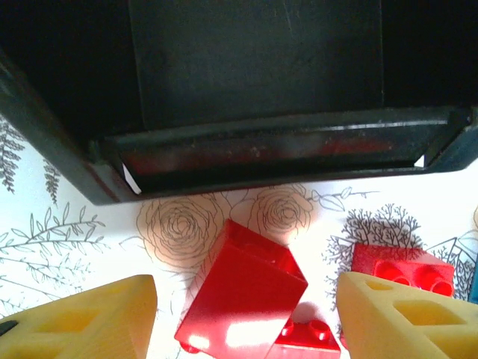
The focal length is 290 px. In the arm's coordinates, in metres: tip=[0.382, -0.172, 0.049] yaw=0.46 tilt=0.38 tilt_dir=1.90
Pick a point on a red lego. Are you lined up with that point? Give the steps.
Red lego: pixel (412, 267)
Where the gripper would land: (246, 280)
Gap right in the image ≈ 0.064 m
Gap up in the image ≈ -0.002 m
Image right, in the arm's axes = (cos(yaw), sin(yaw)) = (cos(0.46), sin(0.46)) = (0.896, 0.444)
Image up, in the arm's axes = (-sin(yaw), cos(yaw)) = (-0.444, 0.896)
Move = gap right × image right + gap up × image up = 0.064 × (0.896, 0.444) + (-0.002) × (-0.444, 0.896) = (0.058, 0.027) m
Target = tip + move = (0.382, -0.172) + (0.058, 0.027) = (0.440, -0.145) m
Distance to move = √(0.058² + 0.027²) = 0.064 m
Lined up (within 0.02 m)? 0.064 ≥ 0.02, so no
